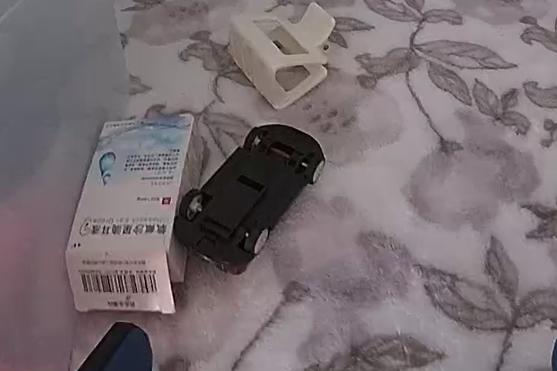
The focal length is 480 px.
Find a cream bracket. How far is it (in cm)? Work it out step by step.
Pixel: (280, 55)
Opposite edges: (238, 66), (325, 51)
Apparent span = sqrt((325 - 238)^2 + (66 - 51)^2) = 88 px
Physical span: about 4.7 cm
Depth = focal length * physical span / apparent span = 480 * 4.7 / 88 = 25.6 cm
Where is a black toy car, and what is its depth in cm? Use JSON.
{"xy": [252, 197], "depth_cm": 18.3}
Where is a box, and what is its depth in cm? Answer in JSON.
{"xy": [130, 213], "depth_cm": 16.7}
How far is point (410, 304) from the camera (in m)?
0.182
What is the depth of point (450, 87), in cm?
25.7
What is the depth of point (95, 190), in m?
0.172
